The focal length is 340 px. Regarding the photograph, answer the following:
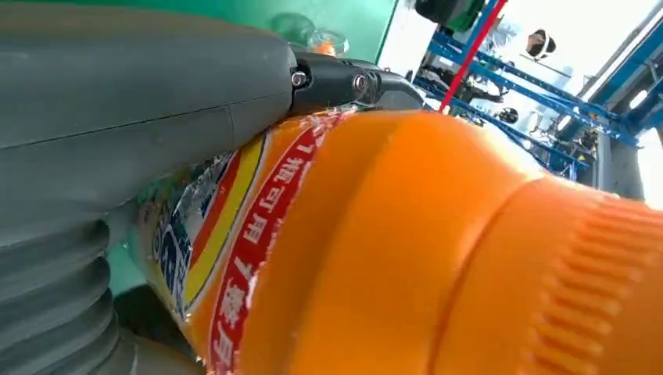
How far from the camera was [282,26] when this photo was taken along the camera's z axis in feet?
1.393
